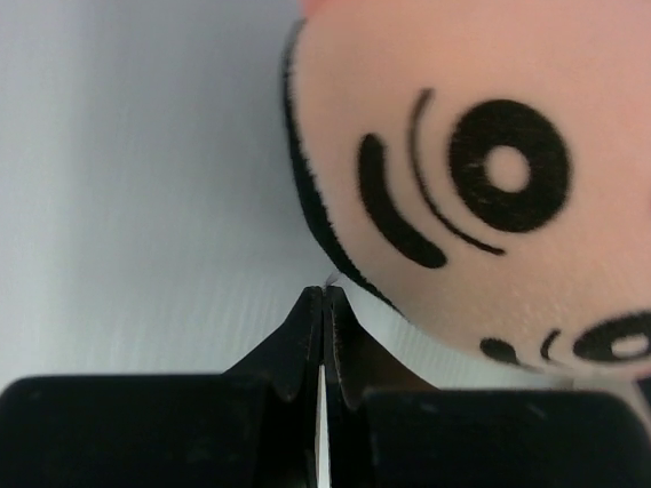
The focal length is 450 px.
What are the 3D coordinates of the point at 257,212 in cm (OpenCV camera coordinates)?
(-2.4, -1.1, 15.6)

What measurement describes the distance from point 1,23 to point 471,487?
16.6 centimetres

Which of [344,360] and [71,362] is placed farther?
[71,362]

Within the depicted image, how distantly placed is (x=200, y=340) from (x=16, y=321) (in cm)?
6.2

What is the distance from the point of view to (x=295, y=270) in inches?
6.44

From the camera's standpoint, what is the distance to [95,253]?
14.9 cm

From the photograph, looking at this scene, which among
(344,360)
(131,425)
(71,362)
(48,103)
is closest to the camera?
(131,425)

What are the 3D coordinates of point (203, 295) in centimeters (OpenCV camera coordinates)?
(-4.4, 1.8, 15.9)

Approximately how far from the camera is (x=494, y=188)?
0.292 feet

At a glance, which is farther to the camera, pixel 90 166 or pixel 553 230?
pixel 90 166

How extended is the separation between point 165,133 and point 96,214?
0.035 meters

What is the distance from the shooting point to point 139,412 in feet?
0.107

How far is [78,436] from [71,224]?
5.26 inches

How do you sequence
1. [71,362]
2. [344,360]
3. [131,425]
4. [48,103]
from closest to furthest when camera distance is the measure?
[131,425] < [344,360] < [48,103] < [71,362]

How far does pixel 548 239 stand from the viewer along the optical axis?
0.090 metres

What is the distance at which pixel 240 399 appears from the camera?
3.4 centimetres

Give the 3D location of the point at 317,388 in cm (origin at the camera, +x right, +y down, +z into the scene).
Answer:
(-0.1, 2.6, 8.0)

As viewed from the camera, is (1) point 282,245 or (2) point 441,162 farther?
(1) point 282,245

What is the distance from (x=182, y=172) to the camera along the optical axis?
0.486 feet

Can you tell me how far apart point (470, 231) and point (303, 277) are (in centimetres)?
8.1

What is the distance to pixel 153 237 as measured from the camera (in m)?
0.151

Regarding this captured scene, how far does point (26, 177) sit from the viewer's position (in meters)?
0.140

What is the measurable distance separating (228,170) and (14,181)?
0.221 ft
